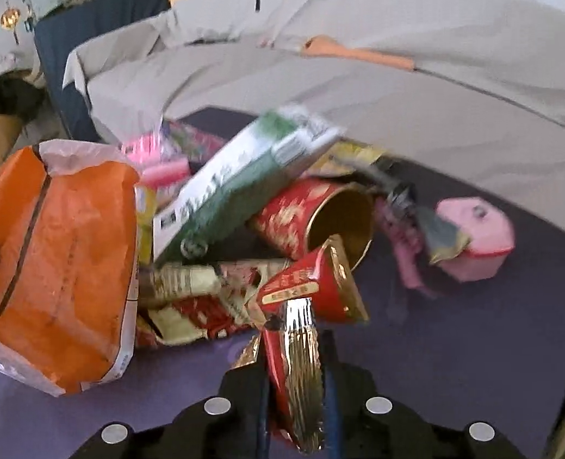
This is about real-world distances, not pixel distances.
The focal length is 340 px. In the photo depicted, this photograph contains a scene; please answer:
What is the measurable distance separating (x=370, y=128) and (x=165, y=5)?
1982mm

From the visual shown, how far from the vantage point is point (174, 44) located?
162.7cm

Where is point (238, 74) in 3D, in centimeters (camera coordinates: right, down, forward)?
(-13.2, -46.0, 91.6)

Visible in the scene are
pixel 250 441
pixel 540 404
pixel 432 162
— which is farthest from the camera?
pixel 432 162

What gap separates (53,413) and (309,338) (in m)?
0.19

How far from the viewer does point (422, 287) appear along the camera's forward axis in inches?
8.75

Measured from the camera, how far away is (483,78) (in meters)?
0.67

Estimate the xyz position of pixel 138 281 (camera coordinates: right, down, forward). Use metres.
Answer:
(-0.092, 0.031, 0.200)

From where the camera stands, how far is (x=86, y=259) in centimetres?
15.1

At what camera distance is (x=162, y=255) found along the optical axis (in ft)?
0.74

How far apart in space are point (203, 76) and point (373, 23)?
0.53m

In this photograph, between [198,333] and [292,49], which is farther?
[292,49]

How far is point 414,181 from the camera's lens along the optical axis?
1.089 feet

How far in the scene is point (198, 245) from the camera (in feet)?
0.73

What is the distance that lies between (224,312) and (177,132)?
0.680 feet

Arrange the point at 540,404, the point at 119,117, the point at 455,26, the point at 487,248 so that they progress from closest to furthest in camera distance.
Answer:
the point at 540,404, the point at 487,248, the point at 455,26, the point at 119,117

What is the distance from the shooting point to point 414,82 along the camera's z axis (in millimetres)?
672

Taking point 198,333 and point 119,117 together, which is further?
point 119,117

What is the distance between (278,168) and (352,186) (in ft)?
0.16

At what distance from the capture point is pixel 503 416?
0.14m

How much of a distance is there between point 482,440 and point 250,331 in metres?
0.17

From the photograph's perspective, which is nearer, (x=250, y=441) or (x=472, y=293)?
(x=250, y=441)

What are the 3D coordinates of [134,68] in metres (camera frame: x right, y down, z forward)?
(-0.634, -0.701, 1.232)
